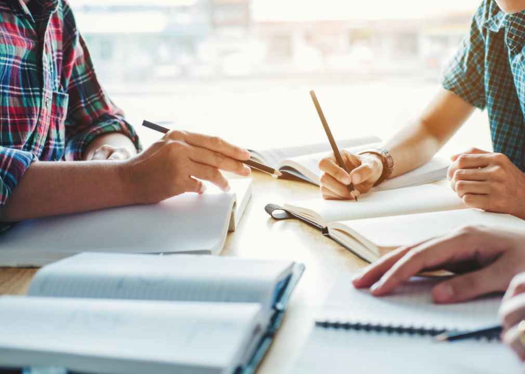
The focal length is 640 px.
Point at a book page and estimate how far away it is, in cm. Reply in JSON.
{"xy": [161, 278], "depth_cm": 52.5}
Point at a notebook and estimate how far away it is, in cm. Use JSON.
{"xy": [401, 333], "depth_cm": 48.8}
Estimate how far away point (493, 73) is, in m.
0.96
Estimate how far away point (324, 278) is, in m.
0.59
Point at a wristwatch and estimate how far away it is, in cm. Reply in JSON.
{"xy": [384, 161], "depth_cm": 84.4}
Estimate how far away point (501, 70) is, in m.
0.96
